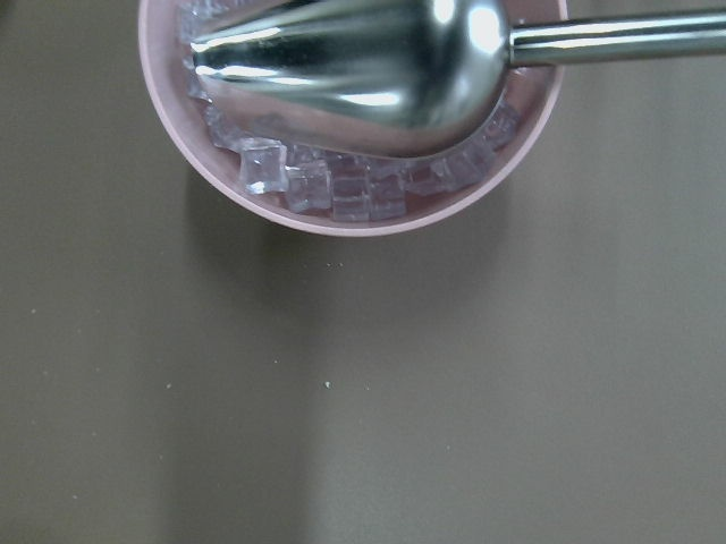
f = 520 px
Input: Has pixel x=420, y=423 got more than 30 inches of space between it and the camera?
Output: No
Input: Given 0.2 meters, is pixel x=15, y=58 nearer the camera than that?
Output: No
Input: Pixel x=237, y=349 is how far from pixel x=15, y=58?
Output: 240 millimeters
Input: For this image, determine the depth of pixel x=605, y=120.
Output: 341 millimeters
